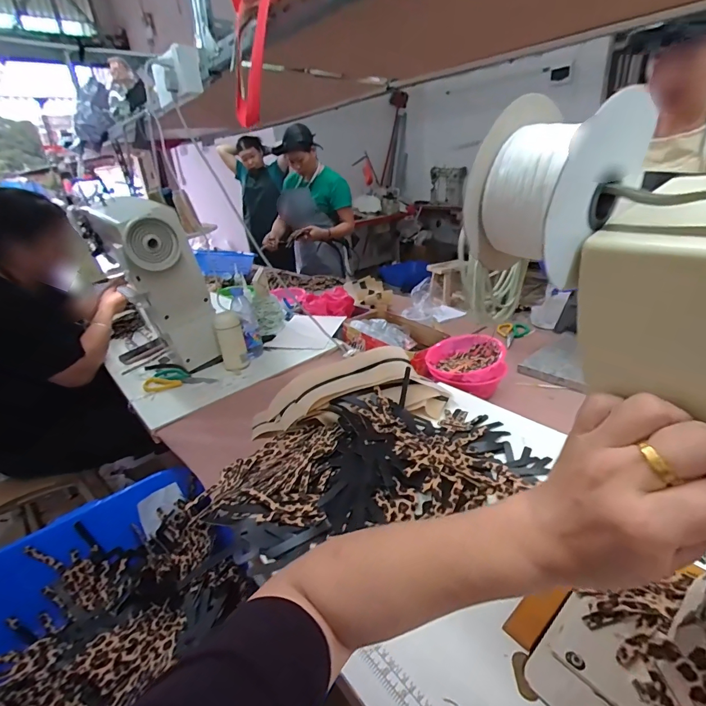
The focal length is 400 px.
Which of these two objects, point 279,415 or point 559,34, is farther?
point 559,34

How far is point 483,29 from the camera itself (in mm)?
1050

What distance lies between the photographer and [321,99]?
3.529 feet

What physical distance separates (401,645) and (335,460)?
281mm

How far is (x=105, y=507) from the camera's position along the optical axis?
816 mm

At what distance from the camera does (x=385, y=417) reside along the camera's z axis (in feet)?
2.438

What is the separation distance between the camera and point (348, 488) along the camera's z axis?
0.609 meters

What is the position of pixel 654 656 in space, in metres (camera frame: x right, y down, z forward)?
(0.222, 0.223, 0.294)

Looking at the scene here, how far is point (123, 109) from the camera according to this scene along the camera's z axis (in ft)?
4.007

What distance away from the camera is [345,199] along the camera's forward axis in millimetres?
2105

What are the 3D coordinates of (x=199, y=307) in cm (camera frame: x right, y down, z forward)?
(-39.3, -11.6, 102.5)

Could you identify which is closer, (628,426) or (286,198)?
(628,426)

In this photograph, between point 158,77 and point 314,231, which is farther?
point 314,231

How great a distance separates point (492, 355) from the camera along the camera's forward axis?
999 mm

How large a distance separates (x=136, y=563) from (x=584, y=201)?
0.981 m

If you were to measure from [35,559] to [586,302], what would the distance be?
96.6 cm

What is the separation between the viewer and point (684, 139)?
3.180ft

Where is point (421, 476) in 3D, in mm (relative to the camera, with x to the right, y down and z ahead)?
(105, 190, 616)

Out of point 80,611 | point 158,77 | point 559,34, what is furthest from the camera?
point 559,34

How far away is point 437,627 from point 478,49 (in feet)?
4.324

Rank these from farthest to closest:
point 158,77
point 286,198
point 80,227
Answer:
point 286,198
point 80,227
point 158,77

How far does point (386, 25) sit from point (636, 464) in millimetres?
1208

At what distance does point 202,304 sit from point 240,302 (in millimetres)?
99
